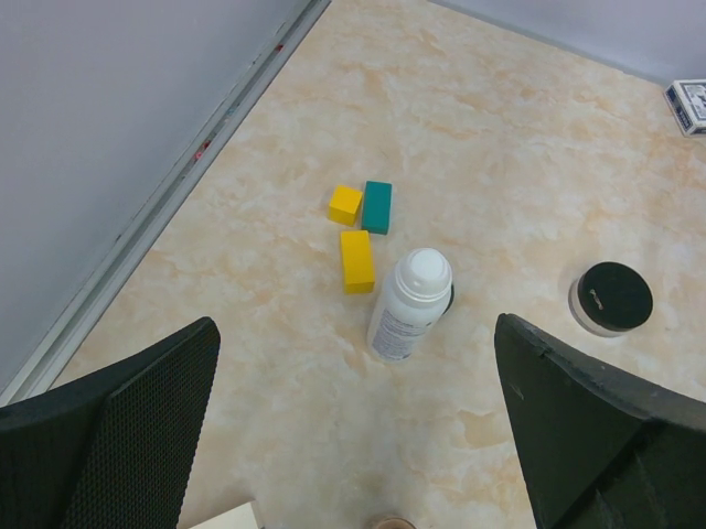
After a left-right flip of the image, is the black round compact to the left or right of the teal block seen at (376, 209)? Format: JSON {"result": "left"}
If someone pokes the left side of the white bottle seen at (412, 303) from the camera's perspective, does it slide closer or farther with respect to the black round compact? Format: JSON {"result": "closer"}
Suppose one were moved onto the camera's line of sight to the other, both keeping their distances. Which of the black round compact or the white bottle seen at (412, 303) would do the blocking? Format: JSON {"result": "the white bottle"}
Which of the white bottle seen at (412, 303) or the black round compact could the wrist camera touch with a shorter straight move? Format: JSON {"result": "the white bottle"}
